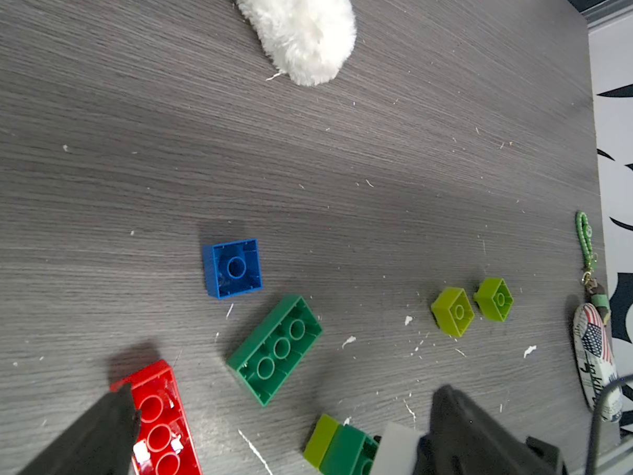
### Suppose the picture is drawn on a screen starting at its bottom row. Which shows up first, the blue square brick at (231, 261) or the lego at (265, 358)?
the lego

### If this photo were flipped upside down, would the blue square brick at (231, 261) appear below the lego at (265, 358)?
yes

